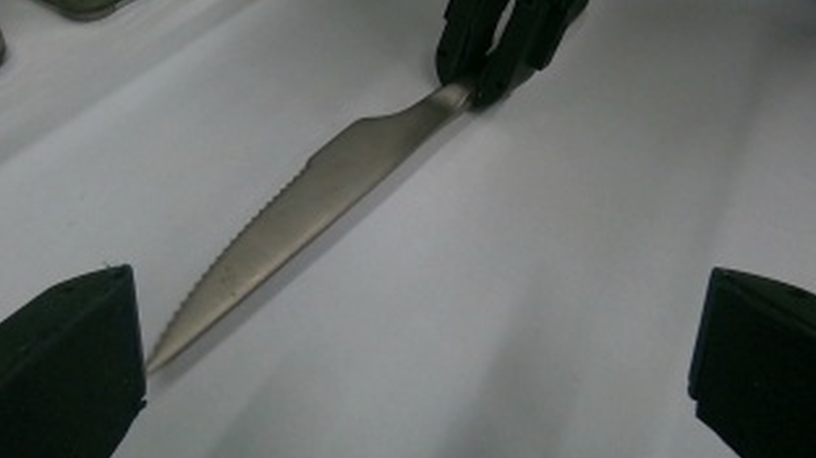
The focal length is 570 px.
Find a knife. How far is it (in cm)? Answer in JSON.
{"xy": [357, 160], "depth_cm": 16.9}
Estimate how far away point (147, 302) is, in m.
0.137
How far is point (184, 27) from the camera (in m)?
0.198
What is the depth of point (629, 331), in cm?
15.3
